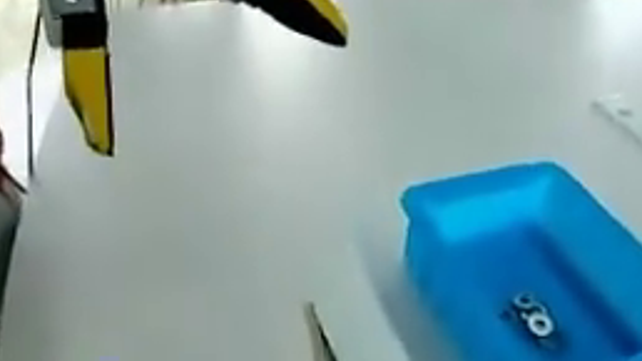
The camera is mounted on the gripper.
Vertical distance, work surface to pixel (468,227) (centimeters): 1.5
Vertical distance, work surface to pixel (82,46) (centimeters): 15.6
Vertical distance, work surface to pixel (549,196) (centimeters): 3.0
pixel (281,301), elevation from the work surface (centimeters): 0.0
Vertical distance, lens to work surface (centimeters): 24.4
